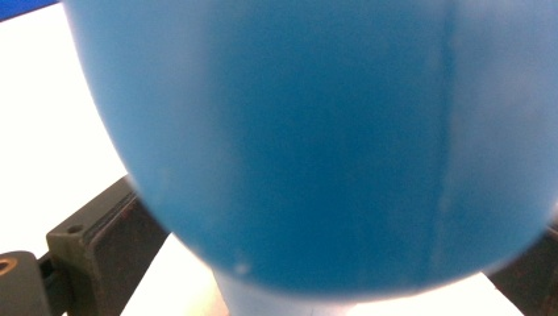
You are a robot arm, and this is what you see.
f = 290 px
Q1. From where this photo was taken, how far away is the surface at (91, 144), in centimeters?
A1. Looks like 20.7cm.

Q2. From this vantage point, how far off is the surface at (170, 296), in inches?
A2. Looks like 5.8in.

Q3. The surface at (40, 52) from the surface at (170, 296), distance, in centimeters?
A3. I'd say 27.3cm.

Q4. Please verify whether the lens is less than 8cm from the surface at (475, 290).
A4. No.

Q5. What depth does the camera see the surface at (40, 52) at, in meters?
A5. Maybe 0.271m.

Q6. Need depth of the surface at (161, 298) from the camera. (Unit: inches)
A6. It's roughly 5.8in from the lens.

